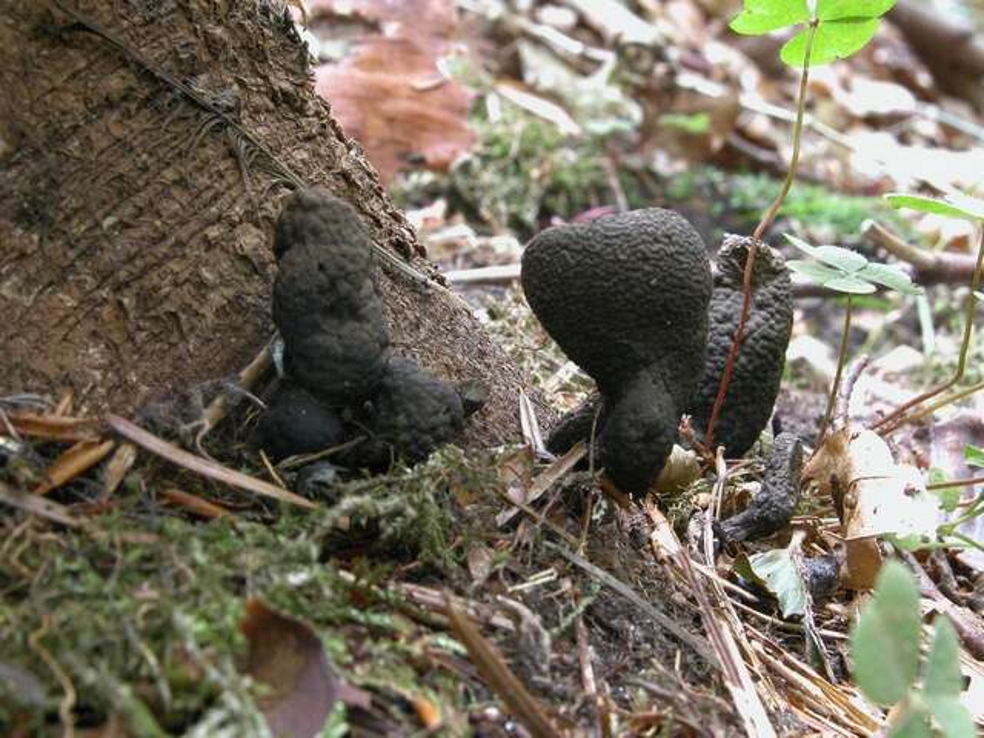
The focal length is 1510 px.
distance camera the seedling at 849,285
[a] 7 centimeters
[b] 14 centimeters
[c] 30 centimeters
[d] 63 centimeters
c
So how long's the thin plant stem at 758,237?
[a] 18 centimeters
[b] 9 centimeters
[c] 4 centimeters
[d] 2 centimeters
b
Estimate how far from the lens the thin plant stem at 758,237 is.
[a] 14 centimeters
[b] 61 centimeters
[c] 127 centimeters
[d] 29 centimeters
d
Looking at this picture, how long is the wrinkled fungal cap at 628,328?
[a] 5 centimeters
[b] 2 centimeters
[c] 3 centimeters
a
